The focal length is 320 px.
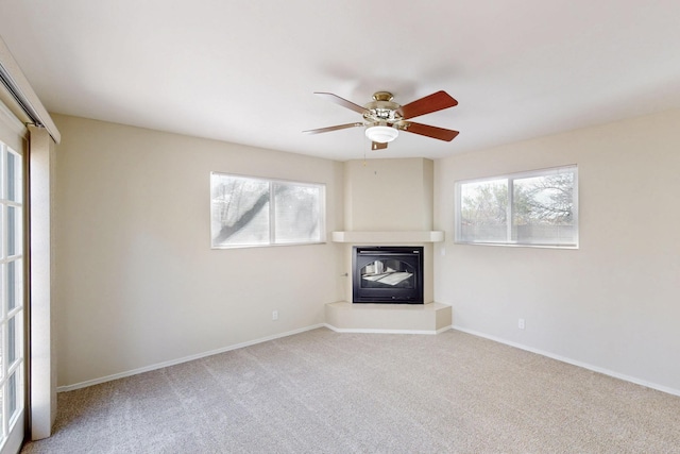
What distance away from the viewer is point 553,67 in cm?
204

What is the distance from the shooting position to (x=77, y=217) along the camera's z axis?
2920 mm

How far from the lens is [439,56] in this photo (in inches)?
75.0

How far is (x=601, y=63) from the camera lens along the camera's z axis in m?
1.98

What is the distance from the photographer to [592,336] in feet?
10.8

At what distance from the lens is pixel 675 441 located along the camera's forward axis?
7.07 ft

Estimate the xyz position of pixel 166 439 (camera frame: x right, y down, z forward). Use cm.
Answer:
(-119, 146, 220)

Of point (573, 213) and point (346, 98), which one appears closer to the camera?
point (346, 98)

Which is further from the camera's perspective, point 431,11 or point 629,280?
point 629,280

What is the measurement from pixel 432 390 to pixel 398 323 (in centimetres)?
154

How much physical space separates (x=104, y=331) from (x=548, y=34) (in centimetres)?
412

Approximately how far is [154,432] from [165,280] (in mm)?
1510

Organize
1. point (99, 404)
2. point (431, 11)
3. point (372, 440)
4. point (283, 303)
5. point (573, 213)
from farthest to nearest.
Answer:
point (283, 303) > point (573, 213) > point (99, 404) > point (372, 440) > point (431, 11)

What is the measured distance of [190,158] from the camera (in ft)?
11.6

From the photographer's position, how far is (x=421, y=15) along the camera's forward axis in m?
1.54

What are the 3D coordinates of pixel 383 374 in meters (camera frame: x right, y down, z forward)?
(0.42, 1.44, 3.13)

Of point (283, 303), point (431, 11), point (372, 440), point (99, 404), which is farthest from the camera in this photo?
point (283, 303)

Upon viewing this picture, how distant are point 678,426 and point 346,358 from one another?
266 centimetres

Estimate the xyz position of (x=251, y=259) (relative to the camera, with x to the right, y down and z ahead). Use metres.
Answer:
(-1.11, 0.41, 4.00)

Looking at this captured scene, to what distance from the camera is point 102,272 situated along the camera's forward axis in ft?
9.96

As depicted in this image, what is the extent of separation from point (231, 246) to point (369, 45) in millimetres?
2838

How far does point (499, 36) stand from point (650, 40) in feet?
2.74

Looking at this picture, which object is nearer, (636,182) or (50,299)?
(50,299)
